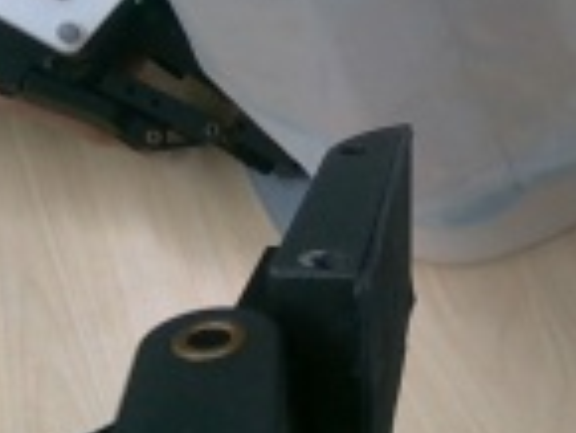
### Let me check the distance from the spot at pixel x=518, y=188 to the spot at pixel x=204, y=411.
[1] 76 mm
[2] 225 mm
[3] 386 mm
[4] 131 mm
[2] 225 mm

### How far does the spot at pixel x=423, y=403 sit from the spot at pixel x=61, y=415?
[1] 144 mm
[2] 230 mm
[1] 144 mm

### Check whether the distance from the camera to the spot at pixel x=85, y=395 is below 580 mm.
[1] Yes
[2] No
[1] Yes

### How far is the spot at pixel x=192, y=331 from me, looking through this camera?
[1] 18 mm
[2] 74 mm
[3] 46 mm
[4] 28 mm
[2] 74 mm

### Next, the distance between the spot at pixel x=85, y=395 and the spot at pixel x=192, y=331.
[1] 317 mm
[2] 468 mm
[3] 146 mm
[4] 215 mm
[1] 317 mm

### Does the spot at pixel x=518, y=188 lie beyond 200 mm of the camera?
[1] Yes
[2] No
[1] Yes

